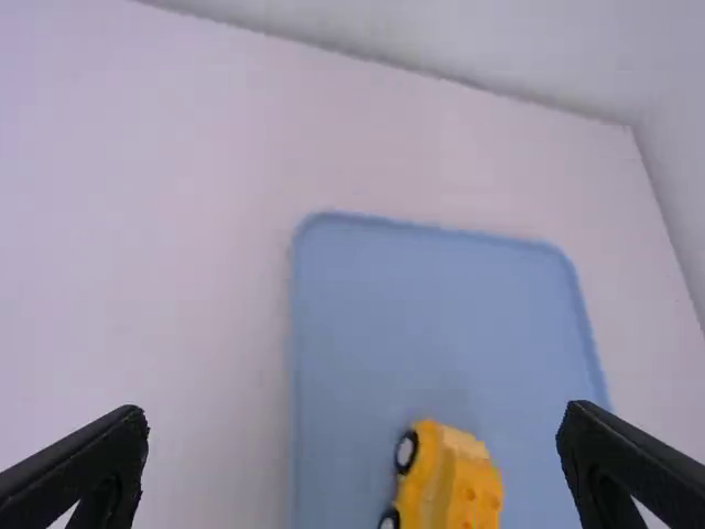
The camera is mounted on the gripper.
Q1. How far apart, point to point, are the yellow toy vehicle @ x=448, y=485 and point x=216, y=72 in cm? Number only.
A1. 36.3

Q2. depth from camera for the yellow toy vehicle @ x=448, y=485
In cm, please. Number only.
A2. 24.3

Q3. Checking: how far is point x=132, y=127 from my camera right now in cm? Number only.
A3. 32.4

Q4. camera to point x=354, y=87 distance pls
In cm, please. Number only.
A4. 42.1

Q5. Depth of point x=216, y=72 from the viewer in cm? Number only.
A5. 37.1

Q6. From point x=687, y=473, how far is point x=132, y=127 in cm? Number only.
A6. 36.6

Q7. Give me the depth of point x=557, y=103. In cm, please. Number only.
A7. 53.7

